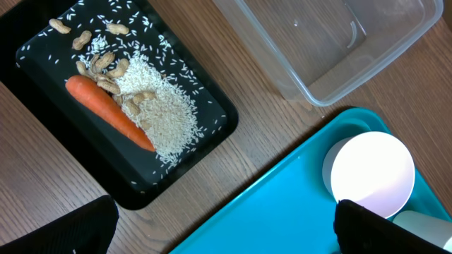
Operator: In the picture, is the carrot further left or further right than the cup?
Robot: left
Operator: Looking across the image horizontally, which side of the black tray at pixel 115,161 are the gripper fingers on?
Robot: right
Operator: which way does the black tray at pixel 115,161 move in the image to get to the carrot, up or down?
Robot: up
